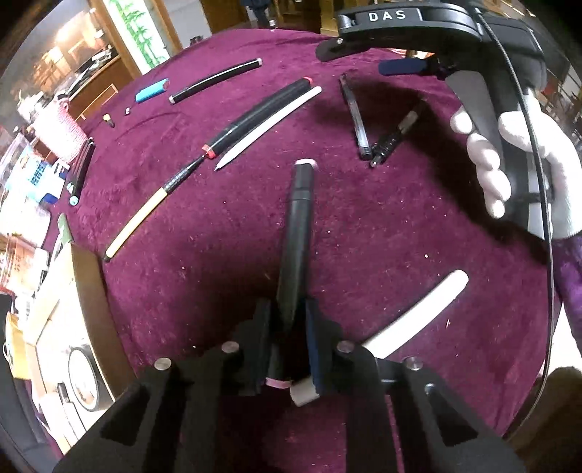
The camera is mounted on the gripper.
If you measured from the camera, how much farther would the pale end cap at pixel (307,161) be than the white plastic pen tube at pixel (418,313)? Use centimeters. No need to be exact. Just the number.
5
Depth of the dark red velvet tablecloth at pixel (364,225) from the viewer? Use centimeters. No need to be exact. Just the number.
14
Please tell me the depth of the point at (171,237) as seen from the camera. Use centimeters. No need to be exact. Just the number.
16
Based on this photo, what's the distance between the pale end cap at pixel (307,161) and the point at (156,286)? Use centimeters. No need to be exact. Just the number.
15
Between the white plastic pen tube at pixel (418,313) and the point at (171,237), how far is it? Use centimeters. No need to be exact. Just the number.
18
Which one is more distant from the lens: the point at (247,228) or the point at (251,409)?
point at (247,228)
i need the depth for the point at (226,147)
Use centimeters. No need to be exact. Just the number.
18
